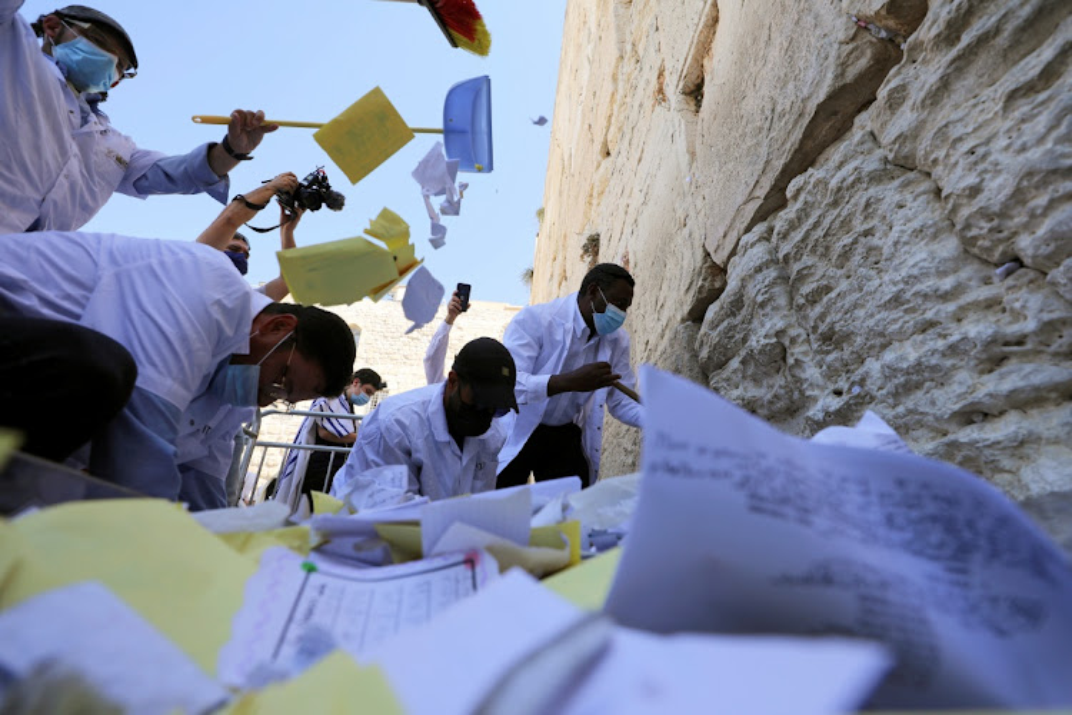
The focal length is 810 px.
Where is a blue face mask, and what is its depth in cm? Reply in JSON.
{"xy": [240, 381], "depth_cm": 139.2}
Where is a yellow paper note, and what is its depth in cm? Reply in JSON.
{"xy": [336, 270], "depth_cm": 140.8}
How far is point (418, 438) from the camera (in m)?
1.841
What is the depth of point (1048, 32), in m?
0.994
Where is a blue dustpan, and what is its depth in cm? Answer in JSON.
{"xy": [469, 125], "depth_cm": 225.7}
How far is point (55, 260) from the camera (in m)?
1.232
